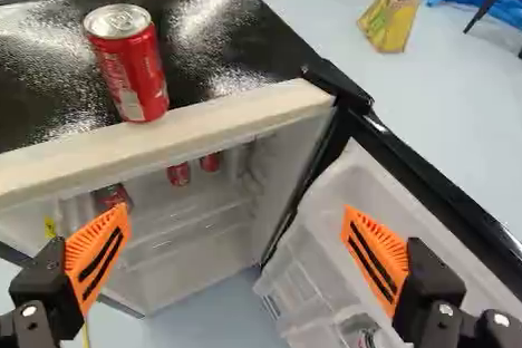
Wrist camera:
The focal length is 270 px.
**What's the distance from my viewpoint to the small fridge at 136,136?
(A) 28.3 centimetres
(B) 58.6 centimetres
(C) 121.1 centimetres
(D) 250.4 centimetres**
A

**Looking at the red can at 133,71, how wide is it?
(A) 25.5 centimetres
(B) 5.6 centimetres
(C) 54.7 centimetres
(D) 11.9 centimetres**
B

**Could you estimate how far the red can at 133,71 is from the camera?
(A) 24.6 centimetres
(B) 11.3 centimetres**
A

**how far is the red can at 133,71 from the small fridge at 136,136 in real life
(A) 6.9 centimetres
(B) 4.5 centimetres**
A

